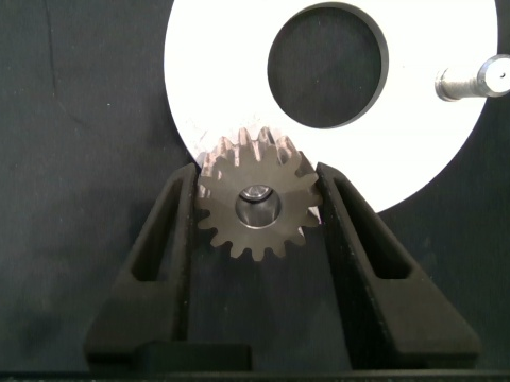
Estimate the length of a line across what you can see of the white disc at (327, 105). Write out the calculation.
True size ~ 13.2 cm
Opposite edges: (170, 105), (482, 105)
Size in pixels = 482 - 170 = 312 px
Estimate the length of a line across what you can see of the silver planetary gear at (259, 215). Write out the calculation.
True size ~ 4.1 cm
Opposite edges: (256, 139), (261, 259)
Size in pixels = sqrt((261 - 256)**2 + (259 - 139)**2) = 120 px
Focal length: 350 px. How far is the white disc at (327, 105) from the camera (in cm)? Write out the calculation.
Distance = focal length * true size / size in pixels = 350 * 13.2 / 312 = 14.8 cm
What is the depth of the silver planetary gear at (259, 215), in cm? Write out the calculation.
Distance = focal length * true size / size in pixels = 350 * 4.1 / 120 = 12.0 cm
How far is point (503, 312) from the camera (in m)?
0.17
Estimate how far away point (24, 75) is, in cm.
15.4
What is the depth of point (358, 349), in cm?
7.9
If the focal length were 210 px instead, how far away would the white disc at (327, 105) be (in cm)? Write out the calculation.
Distance = focal length * true size / size in pixels = 210 * 13.2 / 312 = 8.9 cm
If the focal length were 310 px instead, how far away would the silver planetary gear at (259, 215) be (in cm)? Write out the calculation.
Distance = focal length * true size / size in pixels = 310 * 4.1 / 120 = 10.6 cm
